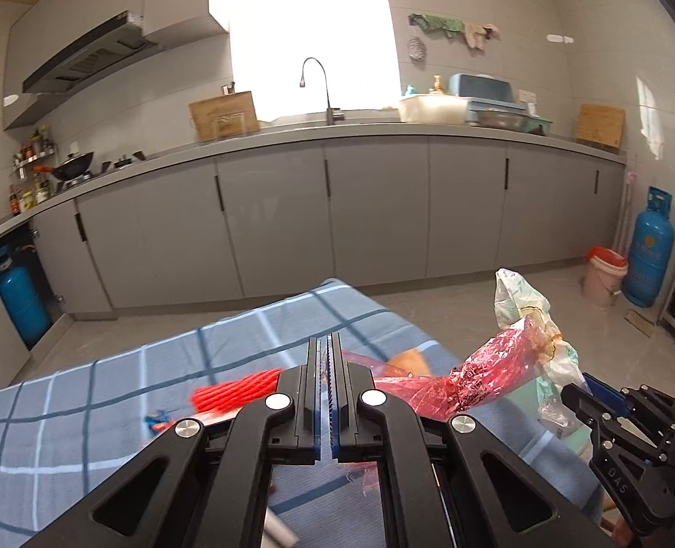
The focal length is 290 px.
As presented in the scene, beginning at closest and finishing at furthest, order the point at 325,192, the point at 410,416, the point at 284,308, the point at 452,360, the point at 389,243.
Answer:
1. the point at 410,416
2. the point at 452,360
3. the point at 284,308
4. the point at 325,192
5. the point at 389,243

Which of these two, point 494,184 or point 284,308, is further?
point 494,184

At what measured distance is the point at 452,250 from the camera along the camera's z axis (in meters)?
1.287

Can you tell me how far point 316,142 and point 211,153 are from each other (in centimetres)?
41.0

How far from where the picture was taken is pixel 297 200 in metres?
1.115

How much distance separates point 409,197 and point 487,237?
472 millimetres

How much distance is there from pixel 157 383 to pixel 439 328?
106.7cm

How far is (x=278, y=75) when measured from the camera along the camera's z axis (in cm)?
132.1

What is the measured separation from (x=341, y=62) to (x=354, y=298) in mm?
1479

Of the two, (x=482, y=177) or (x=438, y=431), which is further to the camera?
(x=482, y=177)

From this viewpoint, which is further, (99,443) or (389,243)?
(389,243)

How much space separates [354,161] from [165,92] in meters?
1.268

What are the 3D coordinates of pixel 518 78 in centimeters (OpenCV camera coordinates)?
(127.0, -132.6, 136.5)

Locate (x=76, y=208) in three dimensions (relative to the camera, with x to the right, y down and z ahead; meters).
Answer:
(-1.282, -0.326, 0.975)

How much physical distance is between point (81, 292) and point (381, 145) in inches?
68.48

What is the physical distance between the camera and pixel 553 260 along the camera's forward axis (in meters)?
1.386

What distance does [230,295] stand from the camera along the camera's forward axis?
1.288 m

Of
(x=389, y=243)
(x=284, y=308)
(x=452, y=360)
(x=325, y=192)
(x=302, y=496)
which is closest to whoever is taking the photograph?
(x=302, y=496)

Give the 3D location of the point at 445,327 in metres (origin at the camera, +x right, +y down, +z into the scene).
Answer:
(0.454, 0.221, 1.147)

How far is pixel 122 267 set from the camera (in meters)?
1.155

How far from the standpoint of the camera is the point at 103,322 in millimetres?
1284

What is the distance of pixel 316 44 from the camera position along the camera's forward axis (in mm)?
1258

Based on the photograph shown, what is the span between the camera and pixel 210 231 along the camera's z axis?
1.135 m
